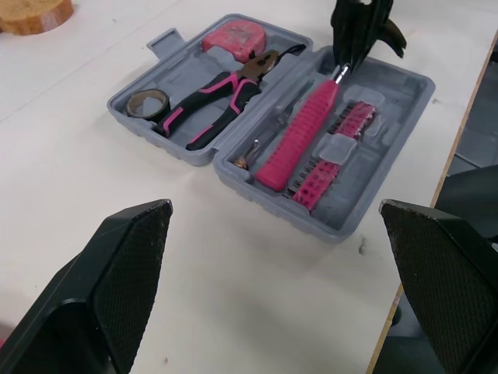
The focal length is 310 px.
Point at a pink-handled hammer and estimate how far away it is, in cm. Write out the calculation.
Position in the image: (299, 132)
Edge pixels: (294, 117), (318, 132)
Apparent size = √((318 − 294)² + (132 − 117)²) = 28 px
True size ≈ 2.5 cm
Depth = focal length × true size ÷ apparent size = 310 × 2.5 ÷ 28 = 27.7 cm
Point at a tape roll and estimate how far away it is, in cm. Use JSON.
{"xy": [148, 101], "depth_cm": 30.3}
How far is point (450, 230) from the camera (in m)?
0.071
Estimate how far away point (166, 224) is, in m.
0.095
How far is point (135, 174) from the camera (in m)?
0.260
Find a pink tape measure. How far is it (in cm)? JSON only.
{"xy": [230, 35], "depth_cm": 34.5}
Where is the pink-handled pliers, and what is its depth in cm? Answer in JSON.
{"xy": [239, 98], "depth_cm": 29.0}
